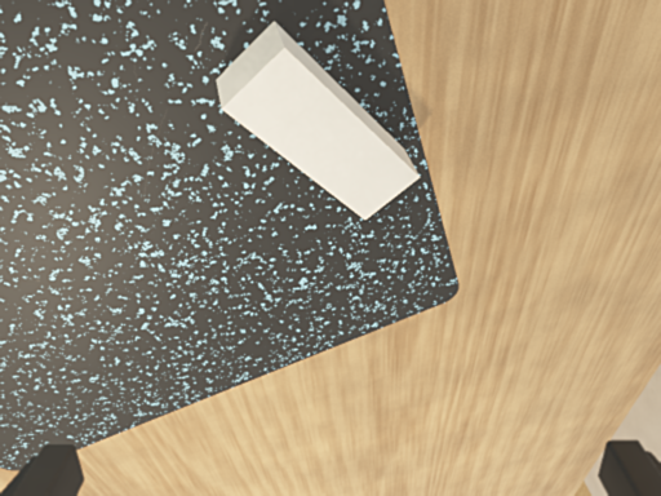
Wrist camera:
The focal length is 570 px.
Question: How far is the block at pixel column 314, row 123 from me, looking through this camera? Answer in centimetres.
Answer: Its depth is about 20.7 cm.

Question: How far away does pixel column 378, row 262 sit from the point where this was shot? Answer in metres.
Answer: The camera is 0.302 m from pixel column 378, row 262.

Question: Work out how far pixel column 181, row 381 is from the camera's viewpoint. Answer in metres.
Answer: 0.336 m or so.

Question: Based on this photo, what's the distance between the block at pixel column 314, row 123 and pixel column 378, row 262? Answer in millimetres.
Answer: 113 mm or so.

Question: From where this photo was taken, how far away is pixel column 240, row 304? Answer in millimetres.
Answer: Roughly 299 mm.

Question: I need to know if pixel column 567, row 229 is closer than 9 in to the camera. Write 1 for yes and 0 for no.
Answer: 0

